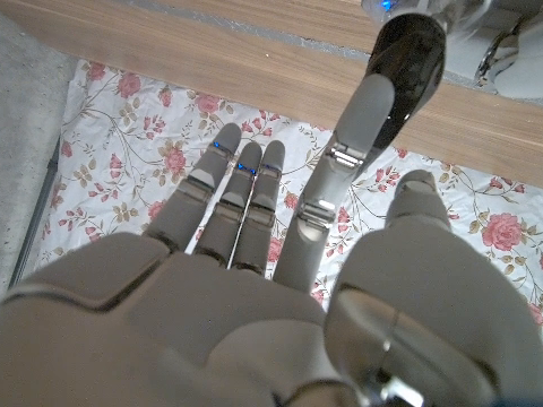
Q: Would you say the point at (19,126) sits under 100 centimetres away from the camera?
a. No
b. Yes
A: b
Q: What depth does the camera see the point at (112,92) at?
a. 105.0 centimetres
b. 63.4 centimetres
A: b
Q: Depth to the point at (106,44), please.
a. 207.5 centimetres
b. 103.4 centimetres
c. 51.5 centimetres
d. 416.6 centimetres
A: c
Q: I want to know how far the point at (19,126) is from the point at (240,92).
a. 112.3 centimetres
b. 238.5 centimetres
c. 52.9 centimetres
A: c
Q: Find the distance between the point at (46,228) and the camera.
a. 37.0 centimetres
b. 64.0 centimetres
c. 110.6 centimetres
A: b
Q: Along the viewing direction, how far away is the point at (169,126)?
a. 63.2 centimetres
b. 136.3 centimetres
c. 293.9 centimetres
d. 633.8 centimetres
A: a
